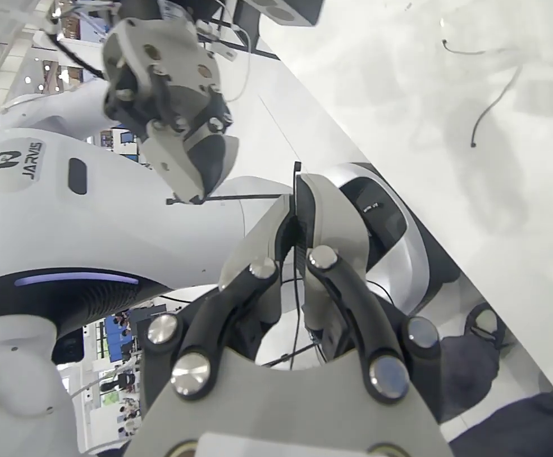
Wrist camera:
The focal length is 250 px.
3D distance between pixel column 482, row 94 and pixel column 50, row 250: 54.5 centimetres.
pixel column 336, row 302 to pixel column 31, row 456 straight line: 32.5 centimetres.
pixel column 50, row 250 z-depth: 33.1 centimetres.
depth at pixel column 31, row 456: 25.9 centimetres.
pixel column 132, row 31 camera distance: 15.5 centimetres.
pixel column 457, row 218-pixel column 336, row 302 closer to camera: Pixel column 336, row 302.
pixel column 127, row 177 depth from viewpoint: 41.5 centimetres.
